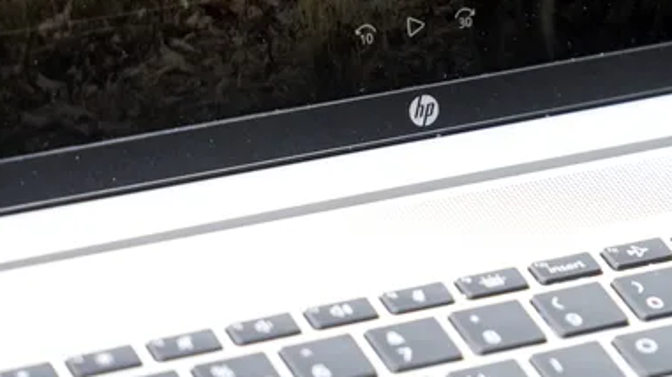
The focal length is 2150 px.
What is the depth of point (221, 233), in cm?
50.0
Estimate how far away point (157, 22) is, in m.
0.501
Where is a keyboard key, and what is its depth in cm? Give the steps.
Location: (579, 310)
Edges: (535, 307), (627, 316)
Size in pixels = √((627 - 535)² + (316 - 307)²) = 92 px
Physical size ≈ 2.0 cm
Distance from the camera = focal length × physical size / size in pixels = 2150 × 2.0 / 92 = 46.7 cm
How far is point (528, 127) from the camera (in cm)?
52.9
